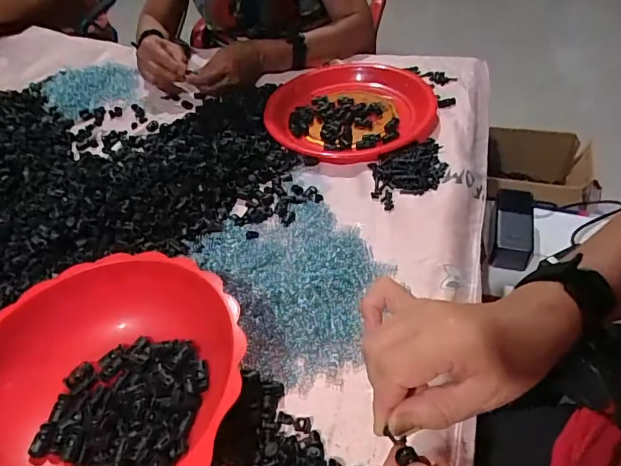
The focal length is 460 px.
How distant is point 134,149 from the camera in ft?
2.344

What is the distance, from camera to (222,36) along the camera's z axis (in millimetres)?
1096

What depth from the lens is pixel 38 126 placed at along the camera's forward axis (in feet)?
2.566

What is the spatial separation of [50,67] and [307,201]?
0.877m

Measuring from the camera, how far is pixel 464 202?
566mm

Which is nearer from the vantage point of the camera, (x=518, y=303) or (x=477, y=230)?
(x=518, y=303)

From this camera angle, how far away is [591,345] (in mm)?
323

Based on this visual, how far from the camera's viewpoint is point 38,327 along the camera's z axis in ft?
1.402

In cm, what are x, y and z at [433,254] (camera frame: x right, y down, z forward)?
(13.6, 2.3, 50.6)

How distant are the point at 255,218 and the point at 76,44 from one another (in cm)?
82.5

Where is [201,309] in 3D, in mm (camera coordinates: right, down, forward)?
(-103, 73, 434)

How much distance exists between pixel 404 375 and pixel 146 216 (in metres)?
0.404

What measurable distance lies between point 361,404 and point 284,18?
844 millimetres

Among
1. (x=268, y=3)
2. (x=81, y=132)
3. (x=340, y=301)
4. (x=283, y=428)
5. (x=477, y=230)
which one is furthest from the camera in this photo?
(x=268, y=3)

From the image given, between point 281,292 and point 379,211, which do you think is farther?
point 379,211

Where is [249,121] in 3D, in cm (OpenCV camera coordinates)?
(-9.4, -17.3, 70.7)

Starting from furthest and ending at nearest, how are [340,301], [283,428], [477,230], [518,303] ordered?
[477,230] → [340,301] → [283,428] → [518,303]

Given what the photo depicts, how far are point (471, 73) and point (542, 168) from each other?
55.3 cm

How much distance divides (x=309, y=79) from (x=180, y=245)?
15.92 inches

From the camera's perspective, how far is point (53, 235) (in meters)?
0.555

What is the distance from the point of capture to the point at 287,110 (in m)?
0.739

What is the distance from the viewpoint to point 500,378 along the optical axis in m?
0.269

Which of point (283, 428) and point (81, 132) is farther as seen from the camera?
point (81, 132)
